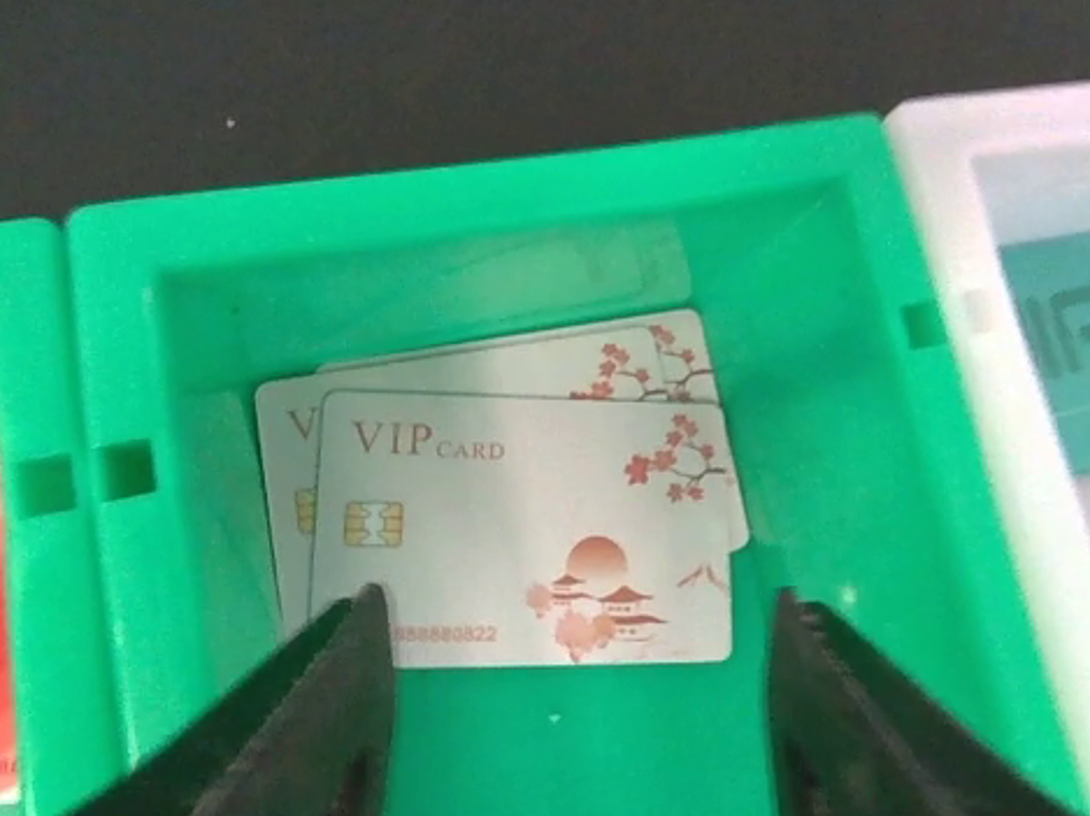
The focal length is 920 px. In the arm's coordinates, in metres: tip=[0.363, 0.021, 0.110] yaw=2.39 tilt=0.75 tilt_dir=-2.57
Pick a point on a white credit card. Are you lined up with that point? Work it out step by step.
White credit card: pixel (519, 528)
Spot straight below the gripper: (484, 619)
Offset right in the picture ≈ 0.007 m
Offset up in the picture ≈ 0.017 m
Picture right, in the arm's axes = (cos(yaw), sin(yaw)) = (cos(2.39), sin(2.39)) = (-0.731, 0.683)
Picture up, in the arm's axes = (-sin(yaw), cos(yaw)) = (-0.683, -0.731)
Move = offset right · picture right + offset up · picture up = 0.007 · (-0.731, 0.683) + 0.017 · (-0.683, -0.731) = (-0.017, -0.008) m
Target = tip + move = (0.363, 0.021) + (-0.017, -0.008) = (0.346, 0.013) m
Length of the move = √((-0.017)² + (-0.008)²) = 0.019 m
Lined up (within 0.02 m)? 0.019 < 0.02, so yes
